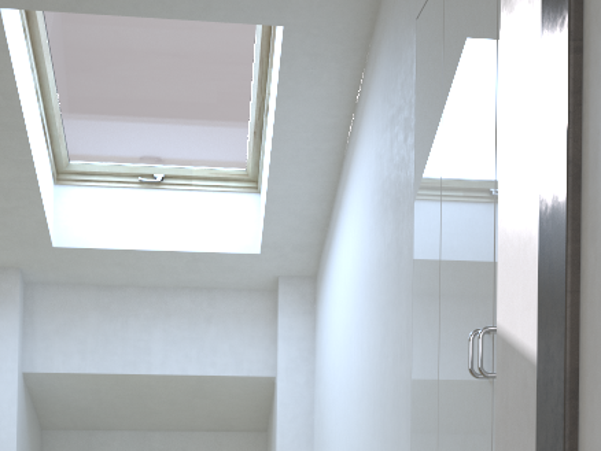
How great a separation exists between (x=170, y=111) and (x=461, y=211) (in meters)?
3.13

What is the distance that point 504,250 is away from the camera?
204 centimetres

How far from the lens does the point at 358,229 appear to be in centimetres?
510

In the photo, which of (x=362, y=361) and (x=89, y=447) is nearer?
(x=362, y=361)

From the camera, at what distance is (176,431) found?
24.7ft

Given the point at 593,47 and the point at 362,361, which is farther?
the point at 362,361

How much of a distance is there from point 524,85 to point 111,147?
14.9ft

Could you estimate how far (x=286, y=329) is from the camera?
665 cm

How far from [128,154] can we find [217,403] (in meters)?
1.63

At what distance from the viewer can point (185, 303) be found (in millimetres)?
6793

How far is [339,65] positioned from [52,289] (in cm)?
246

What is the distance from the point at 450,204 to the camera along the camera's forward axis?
3.27 meters

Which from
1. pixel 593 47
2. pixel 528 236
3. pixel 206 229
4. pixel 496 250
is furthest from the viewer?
pixel 206 229

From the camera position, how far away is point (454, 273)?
10.4 ft

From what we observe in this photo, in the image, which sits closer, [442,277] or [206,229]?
[442,277]

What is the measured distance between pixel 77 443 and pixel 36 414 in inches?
14.8

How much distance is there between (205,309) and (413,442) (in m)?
3.23

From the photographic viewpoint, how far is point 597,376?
4.96ft

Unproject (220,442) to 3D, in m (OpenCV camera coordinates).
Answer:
(-0.50, 1.34, 7.53)

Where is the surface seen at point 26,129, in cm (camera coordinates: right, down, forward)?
(-117, -40, 547)

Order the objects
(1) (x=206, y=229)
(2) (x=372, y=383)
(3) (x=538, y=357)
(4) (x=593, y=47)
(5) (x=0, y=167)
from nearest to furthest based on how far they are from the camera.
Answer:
(4) (x=593, y=47), (3) (x=538, y=357), (2) (x=372, y=383), (5) (x=0, y=167), (1) (x=206, y=229)

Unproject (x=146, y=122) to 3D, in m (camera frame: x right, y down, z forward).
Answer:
(-0.74, -0.49, 6.12)

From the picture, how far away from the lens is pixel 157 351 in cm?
674
